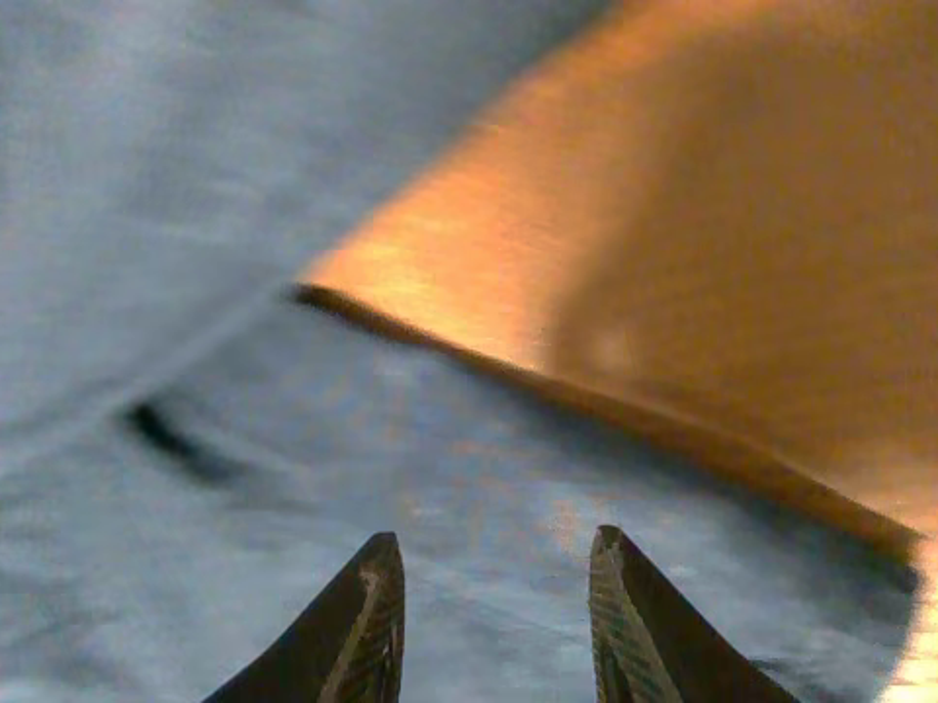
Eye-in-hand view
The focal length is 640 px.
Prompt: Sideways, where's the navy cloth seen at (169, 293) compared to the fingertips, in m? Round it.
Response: left: 0.09 m

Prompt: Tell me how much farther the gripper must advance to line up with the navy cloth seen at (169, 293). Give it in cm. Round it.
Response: around 9 cm

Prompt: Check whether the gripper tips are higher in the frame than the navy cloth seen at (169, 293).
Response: no

